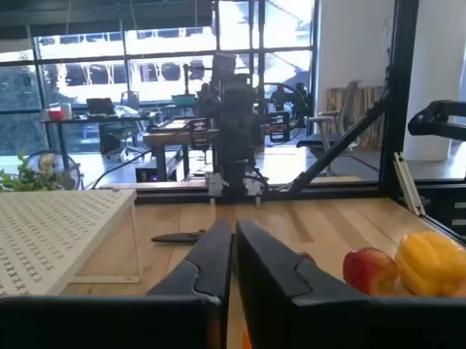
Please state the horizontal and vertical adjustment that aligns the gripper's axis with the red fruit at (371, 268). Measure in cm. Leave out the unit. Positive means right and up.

18.4, -17.4

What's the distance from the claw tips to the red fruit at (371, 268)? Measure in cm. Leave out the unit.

33.5

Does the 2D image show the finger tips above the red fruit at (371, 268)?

yes

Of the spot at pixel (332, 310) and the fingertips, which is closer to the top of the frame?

the fingertips

